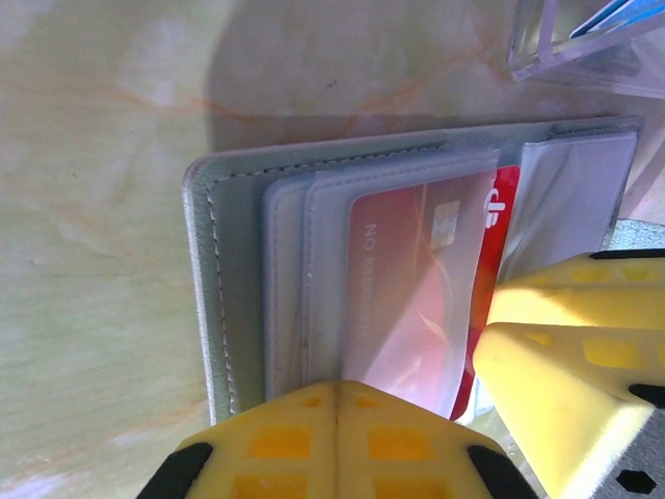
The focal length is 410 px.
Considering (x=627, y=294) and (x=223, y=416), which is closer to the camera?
(x=223, y=416)

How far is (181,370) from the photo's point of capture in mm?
79

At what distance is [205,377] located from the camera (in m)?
0.082

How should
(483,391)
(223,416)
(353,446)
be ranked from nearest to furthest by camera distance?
1. (353,446)
2. (223,416)
3. (483,391)

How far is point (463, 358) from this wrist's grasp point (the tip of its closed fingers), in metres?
0.045

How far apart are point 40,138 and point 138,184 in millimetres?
13

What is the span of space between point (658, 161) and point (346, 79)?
0.172 metres

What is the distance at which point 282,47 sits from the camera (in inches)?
2.64

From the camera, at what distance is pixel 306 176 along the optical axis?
71 mm

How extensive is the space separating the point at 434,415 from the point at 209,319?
45 millimetres

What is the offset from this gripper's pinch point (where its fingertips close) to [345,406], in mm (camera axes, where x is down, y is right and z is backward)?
(0, 1, 18)

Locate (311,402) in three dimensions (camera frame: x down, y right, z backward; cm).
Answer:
(3.0, -0.4, -7.9)

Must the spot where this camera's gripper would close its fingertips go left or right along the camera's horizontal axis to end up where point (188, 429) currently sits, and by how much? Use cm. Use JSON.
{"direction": "left", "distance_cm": 3.1}

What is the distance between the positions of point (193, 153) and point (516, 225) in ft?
0.290

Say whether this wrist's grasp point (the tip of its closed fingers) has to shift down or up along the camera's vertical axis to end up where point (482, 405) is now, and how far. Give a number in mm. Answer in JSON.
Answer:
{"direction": "down", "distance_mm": 26}

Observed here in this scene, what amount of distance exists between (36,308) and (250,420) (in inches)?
1.52

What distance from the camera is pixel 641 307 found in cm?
10.5

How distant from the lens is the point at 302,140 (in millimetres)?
76

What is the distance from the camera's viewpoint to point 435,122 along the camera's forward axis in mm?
93

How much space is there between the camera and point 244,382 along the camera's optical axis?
0.273ft

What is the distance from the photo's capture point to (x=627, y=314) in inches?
4.21

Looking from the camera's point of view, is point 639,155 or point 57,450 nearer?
point 57,450

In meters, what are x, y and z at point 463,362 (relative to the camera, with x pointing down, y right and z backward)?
(0.033, 0.039, -0.120)

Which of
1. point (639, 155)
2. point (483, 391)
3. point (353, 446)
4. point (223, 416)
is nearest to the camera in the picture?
point (353, 446)

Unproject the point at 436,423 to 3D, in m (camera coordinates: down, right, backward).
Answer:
(0.030, 0.018, -0.070)

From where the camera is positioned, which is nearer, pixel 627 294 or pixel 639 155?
pixel 627 294

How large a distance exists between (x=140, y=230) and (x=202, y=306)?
18 mm
